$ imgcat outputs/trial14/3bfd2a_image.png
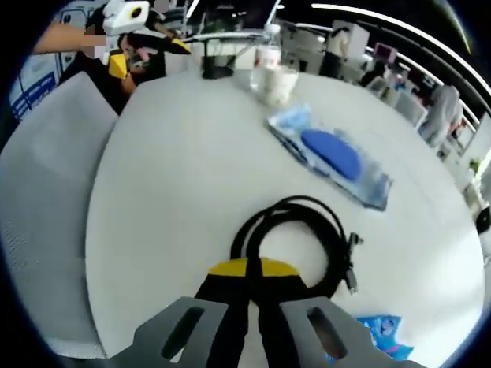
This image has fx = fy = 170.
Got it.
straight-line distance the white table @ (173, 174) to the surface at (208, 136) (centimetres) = 8.2
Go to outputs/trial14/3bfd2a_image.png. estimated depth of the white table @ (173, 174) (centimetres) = 18.5
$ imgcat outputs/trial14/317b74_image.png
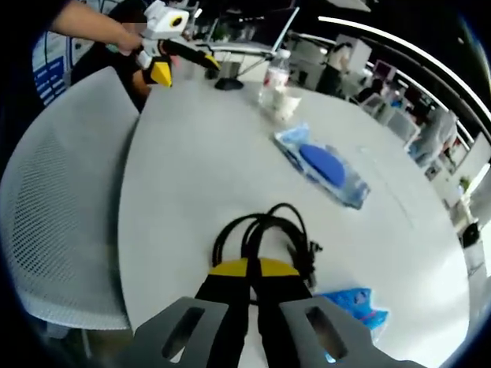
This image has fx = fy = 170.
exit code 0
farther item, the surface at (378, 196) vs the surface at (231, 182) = surface at (378, 196)
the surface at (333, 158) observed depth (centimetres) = 31.3
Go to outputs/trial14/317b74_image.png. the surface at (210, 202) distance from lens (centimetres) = 21.4
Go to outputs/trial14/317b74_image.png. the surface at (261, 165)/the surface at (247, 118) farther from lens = surface at (247, 118)
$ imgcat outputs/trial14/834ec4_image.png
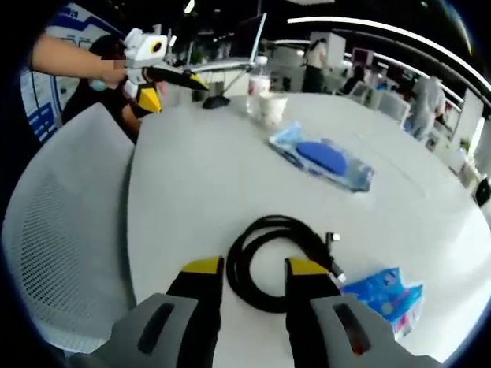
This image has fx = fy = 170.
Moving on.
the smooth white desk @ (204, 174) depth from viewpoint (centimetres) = 26.9
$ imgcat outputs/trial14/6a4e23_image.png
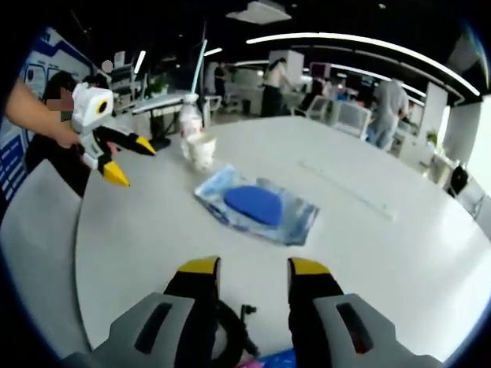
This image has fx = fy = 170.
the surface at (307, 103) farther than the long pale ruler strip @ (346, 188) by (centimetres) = 208.9
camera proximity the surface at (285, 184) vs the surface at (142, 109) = surface at (285, 184)
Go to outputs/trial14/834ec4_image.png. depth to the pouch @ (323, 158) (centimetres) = 28.8
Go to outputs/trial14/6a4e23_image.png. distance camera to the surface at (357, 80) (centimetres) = 214.8
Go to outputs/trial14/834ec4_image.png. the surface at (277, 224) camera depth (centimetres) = 19.2
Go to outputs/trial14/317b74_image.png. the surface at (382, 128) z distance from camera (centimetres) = 68.5
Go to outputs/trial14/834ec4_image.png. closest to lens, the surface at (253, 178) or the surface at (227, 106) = surface at (253, 178)
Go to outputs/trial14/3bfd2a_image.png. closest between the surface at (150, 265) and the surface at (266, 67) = surface at (150, 265)
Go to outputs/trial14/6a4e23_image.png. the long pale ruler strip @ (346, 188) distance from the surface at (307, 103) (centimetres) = 261.3
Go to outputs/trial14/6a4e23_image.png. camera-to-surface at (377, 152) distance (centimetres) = 59.4
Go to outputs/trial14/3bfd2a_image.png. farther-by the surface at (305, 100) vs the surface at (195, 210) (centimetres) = 20.2
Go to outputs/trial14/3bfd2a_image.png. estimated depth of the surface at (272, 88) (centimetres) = 27.2
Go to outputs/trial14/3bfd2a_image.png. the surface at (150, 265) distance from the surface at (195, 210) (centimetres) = 7.1
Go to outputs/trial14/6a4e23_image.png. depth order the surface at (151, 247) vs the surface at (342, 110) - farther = surface at (342, 110)
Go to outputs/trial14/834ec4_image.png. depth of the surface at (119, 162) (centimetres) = 26.8
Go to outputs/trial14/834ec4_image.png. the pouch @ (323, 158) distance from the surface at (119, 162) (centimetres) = 40.5
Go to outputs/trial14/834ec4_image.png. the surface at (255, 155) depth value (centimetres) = 30.9
